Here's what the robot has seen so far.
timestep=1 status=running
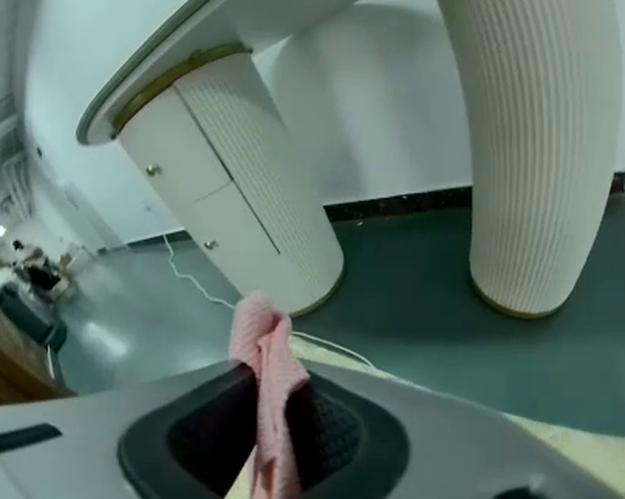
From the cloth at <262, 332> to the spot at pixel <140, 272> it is 212.3 centimeters.
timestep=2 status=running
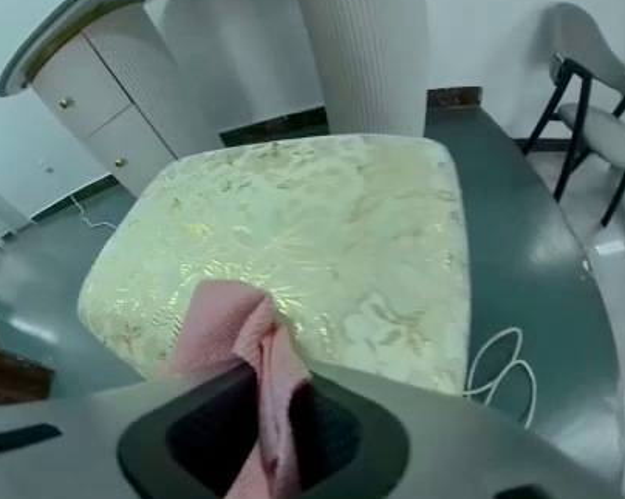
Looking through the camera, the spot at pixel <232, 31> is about 63.2 centimeters away.
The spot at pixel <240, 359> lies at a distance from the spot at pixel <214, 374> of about 1.6 centimeters.
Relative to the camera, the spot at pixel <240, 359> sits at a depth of 9.5 centimeters.
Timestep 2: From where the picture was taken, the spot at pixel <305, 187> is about 17.2 centimeters away.
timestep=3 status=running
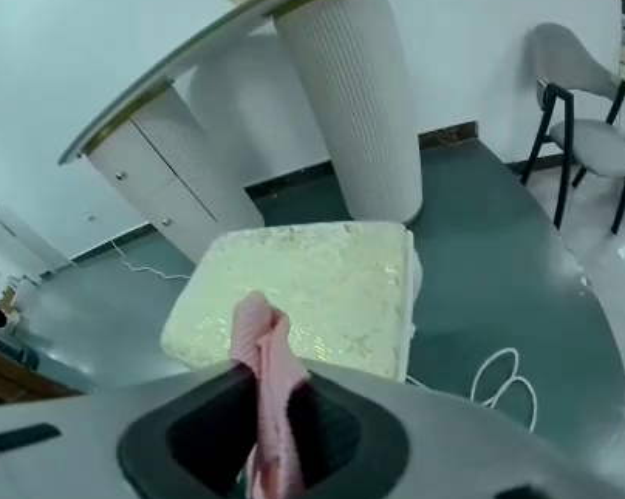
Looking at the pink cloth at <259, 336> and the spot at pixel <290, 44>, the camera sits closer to the pink cloth at <259, 336>.
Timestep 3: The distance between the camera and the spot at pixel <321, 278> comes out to 28.2 centimeters.
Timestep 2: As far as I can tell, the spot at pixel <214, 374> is 8.0 centimeters from the camera.
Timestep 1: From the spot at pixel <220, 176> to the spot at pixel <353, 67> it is 55.3 centimeters.
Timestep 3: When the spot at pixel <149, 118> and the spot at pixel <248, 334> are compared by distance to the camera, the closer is the spot at pixel <248, 334>.
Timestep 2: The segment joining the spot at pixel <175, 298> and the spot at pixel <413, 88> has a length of 62.5 centimeters.
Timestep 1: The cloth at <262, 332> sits 10.9 centimeters from the camera.
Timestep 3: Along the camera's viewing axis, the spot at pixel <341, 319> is 24.2 centimeters out.
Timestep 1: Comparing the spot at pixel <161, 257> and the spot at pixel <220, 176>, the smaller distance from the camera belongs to the spot at pixel <220, 176>.
